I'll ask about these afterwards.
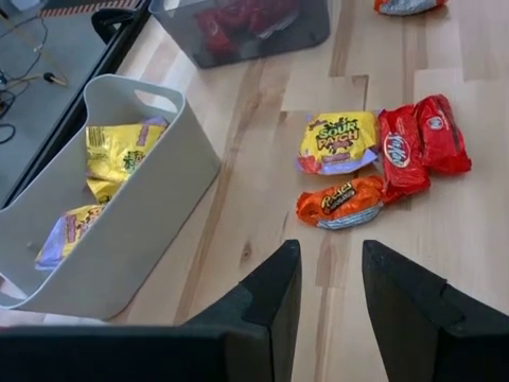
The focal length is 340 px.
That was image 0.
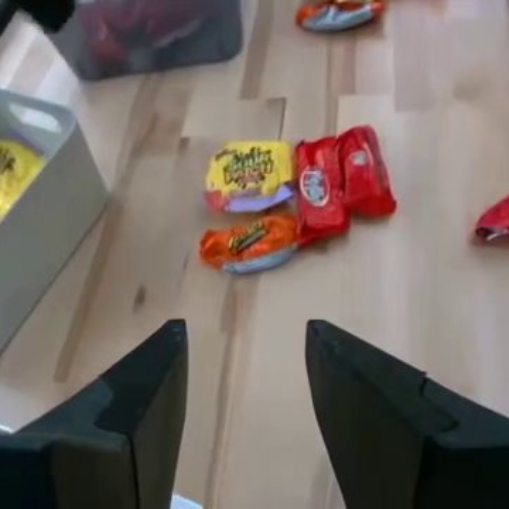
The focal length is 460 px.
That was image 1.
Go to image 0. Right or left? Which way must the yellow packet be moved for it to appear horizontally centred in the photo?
left
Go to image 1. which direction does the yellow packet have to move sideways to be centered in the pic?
right
